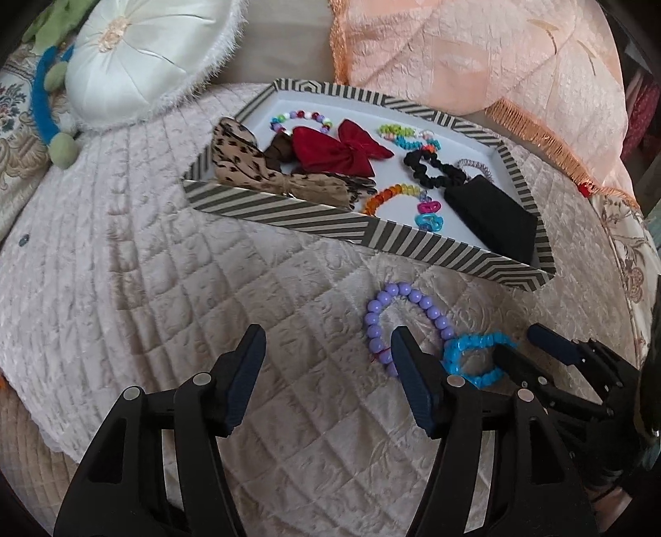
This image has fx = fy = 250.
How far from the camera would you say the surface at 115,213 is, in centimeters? 18.4
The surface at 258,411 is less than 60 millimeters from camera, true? No
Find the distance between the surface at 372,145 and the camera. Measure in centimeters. 23.2
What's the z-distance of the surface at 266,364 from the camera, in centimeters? 14.3
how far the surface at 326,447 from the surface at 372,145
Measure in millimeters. 257
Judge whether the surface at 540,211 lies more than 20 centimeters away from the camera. Yes
